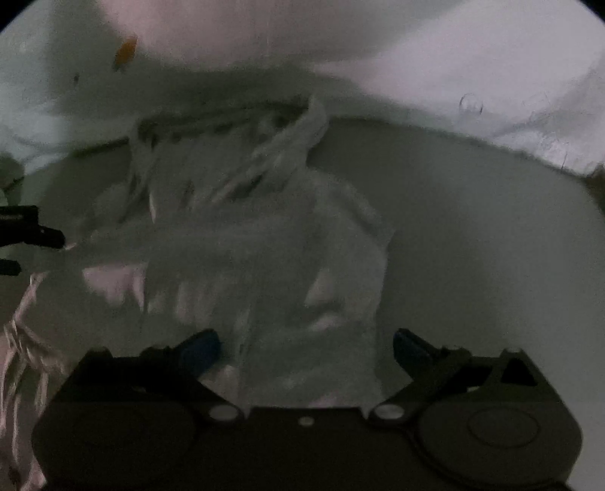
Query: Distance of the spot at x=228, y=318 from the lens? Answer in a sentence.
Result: It's roughly 7.2 inches from the lens.
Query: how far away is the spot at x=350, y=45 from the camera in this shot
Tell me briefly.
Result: Around 9.7 inches.
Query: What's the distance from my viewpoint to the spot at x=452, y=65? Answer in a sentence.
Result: I'd estimate 9.5 inches.
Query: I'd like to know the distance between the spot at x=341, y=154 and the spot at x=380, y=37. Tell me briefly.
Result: approx 6.0 inches
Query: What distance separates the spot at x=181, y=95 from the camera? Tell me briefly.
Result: 12.1 inches, roughly.
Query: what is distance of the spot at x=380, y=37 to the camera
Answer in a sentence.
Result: The spot at x=380, y=37 sits about 9.2 inches away.
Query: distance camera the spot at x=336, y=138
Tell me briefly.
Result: 12.6 inches, roughly.
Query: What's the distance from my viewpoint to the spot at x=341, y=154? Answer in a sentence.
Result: The camera is 11.8 inches from the spot at x=341, y=154.
